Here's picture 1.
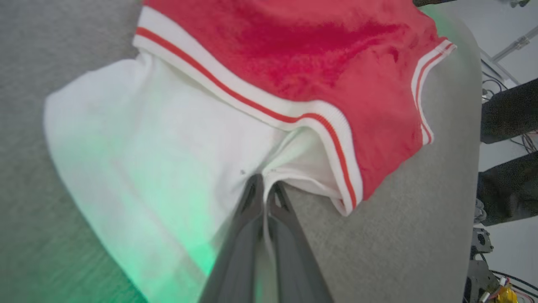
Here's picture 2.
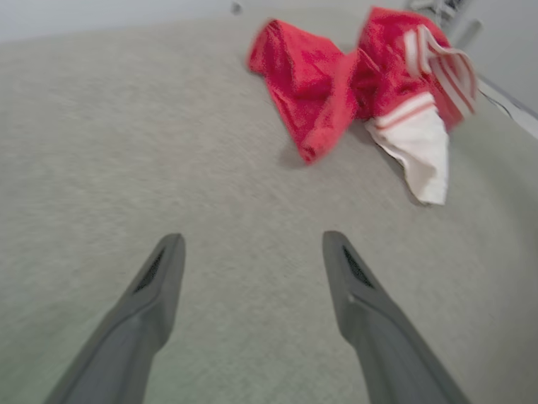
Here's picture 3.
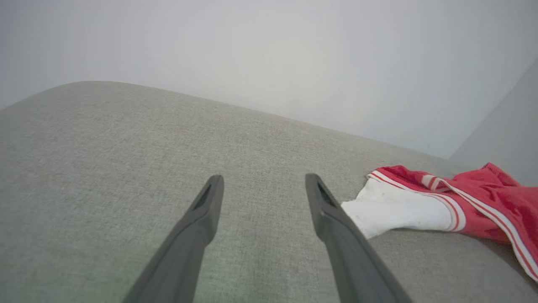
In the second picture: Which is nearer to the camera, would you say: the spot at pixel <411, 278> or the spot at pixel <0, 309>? spot at pixel <0, 309>
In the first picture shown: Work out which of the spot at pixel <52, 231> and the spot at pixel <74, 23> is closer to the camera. spot at pixel <52, 231>
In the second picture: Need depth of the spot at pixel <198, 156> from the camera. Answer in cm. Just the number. 23.3
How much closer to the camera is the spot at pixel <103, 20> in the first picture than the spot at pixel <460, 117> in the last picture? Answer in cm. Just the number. 44.9
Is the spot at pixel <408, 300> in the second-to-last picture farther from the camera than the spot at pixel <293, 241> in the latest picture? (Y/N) Y
